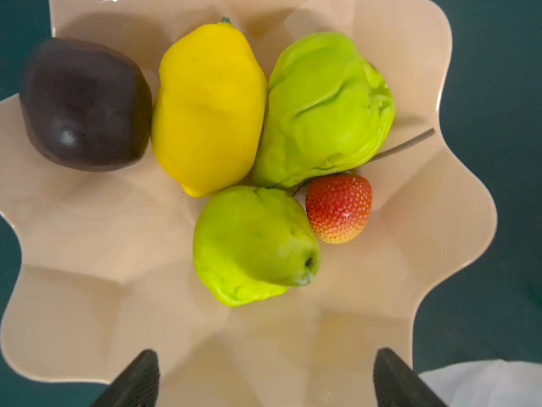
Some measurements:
<question>relative position of the strawberry wrt fingertips in gripper coords</question>
<answer>42 mm to the right, then 17 mm up, then 81 mm forward.</answer>
<question>My fingers vs the yellow lemon: how far apart, left to right?</question>
<answer>27 mm to the left.</answer>
<question>Based on the wrist camera, what up or down move of the end effector aligns it with the yellow lemon?</question>
<answer>66 mm up.</answer>
<question>from the fingertips, is the peach scalloped bowl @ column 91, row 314 under 75 mm away
True or false?</question>
<answer>False.</answer>
<question>if the hand moves 60 mm straight ahead, does it still fall short of the yellow lemon
True or false?</question>
<answer>True.</answer>
